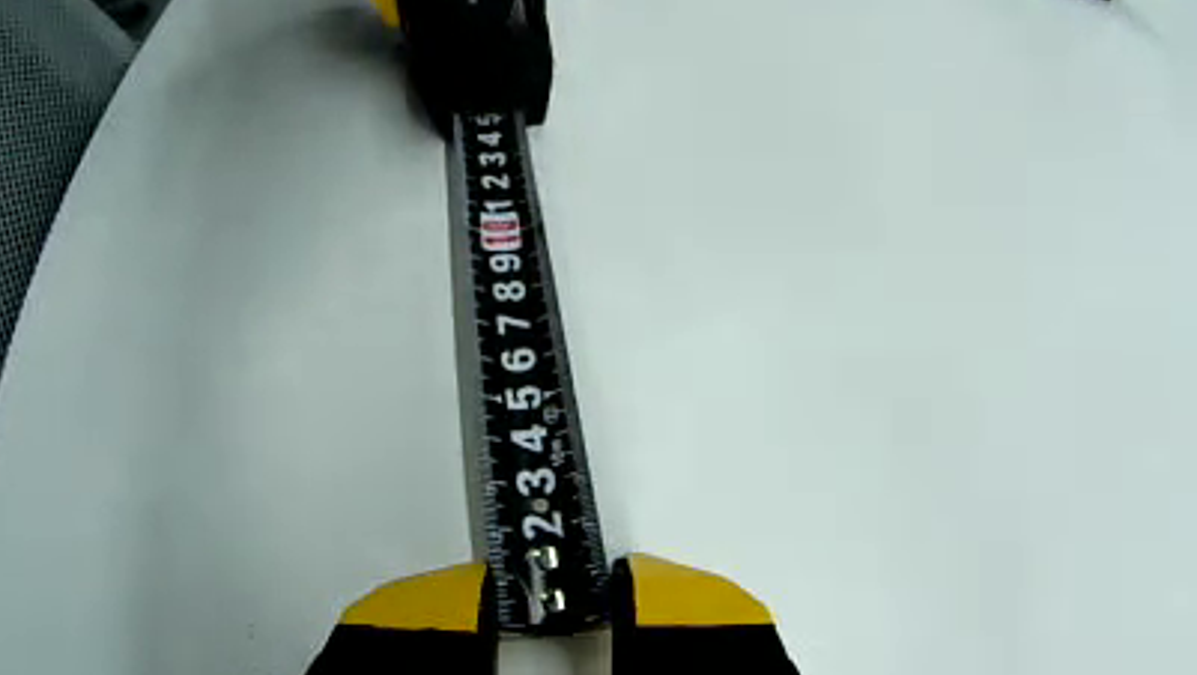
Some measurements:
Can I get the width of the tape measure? 24 mm
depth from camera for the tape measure 115 mm
